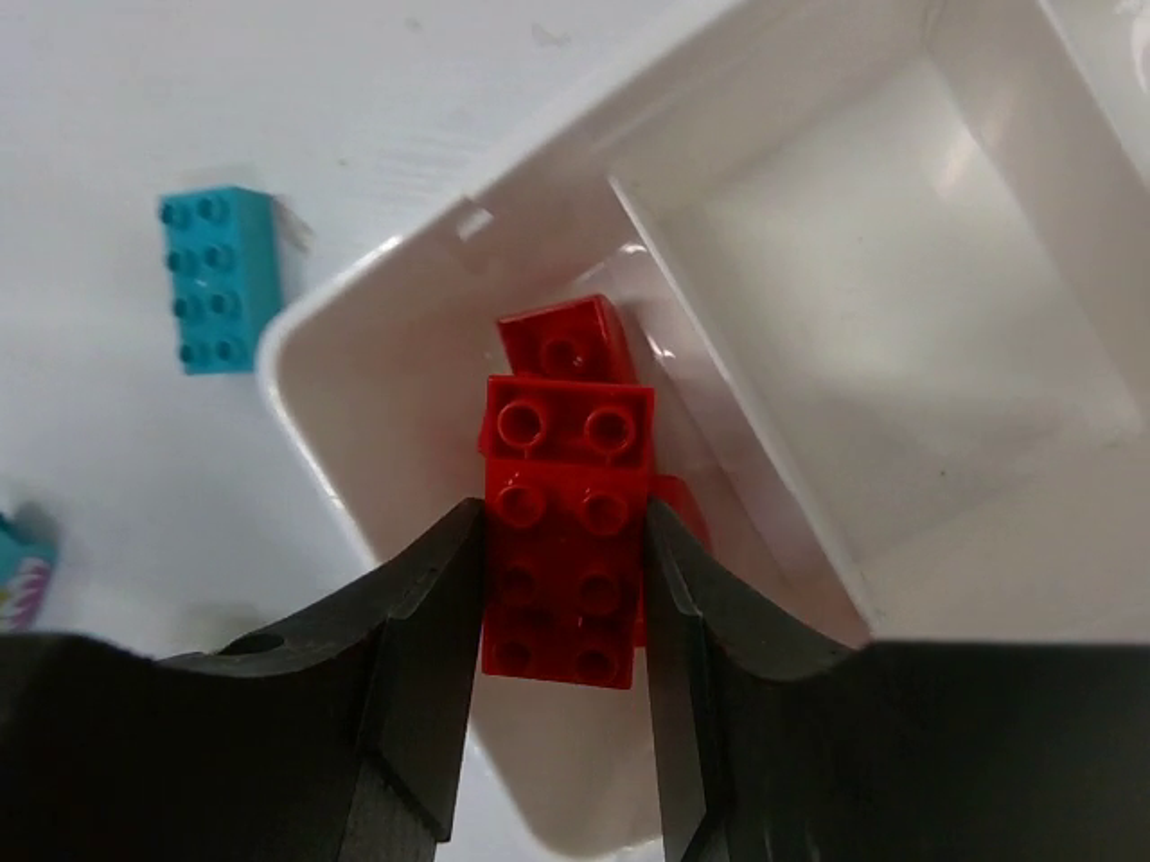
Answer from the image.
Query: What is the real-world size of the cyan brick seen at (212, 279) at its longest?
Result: 6.3 cm
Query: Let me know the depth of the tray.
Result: 20.8 cm
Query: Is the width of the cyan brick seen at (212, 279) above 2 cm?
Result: yes
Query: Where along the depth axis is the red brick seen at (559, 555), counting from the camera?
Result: 13.7 cm
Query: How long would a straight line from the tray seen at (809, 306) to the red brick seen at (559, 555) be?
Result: 11.7 cm
